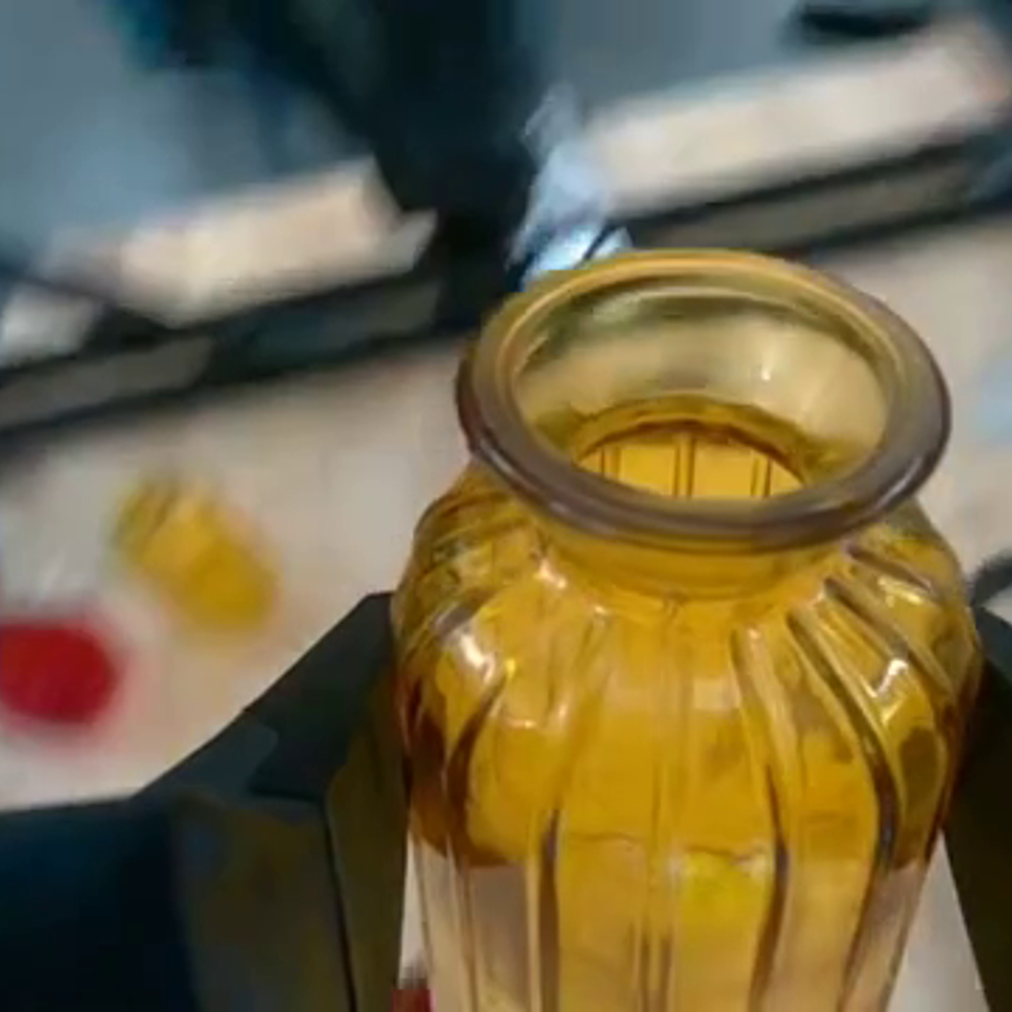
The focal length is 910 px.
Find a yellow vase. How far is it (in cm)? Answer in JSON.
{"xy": [687, 633], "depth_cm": 7.1}
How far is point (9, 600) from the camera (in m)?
0.54
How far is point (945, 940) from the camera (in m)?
0.08
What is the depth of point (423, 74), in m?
0.44
